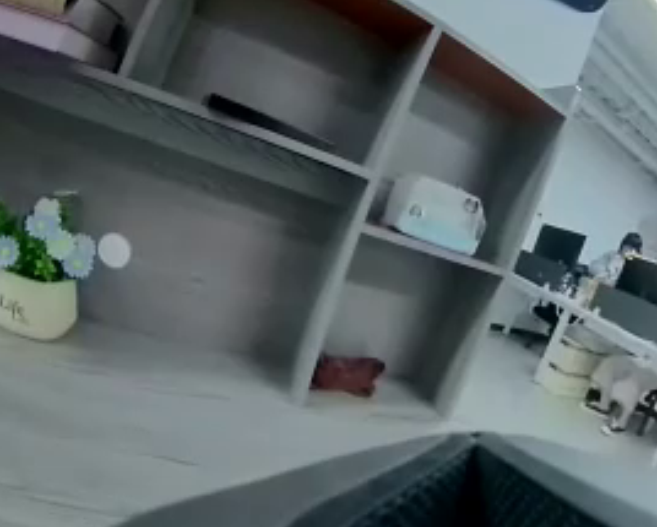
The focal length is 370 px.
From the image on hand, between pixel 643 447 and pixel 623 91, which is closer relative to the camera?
pixel 643 447

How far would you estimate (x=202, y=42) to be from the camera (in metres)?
0.483

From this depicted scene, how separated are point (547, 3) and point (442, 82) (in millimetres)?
280

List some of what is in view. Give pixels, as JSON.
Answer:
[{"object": "flowerpot", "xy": [33, 290]}]

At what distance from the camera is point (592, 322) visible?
2.138 metres

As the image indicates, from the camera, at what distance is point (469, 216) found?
51.7cm

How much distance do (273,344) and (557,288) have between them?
2779mm

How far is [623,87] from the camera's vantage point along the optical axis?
2200 millimetres

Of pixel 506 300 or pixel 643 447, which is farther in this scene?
pixel 506 300

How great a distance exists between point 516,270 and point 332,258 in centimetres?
316.7

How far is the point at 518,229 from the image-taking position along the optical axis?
0.516 metres

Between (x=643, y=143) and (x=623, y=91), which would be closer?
(x=623, y=91)

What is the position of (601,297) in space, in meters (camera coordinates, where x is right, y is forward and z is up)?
(1.889, 2.098, -0.258)

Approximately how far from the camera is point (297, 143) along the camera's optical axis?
1.386 ft

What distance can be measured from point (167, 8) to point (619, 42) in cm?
299.6

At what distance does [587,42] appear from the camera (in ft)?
1.764

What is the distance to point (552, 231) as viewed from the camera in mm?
2863

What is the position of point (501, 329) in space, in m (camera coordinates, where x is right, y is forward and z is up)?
(1.791, 3.576, -0.728)
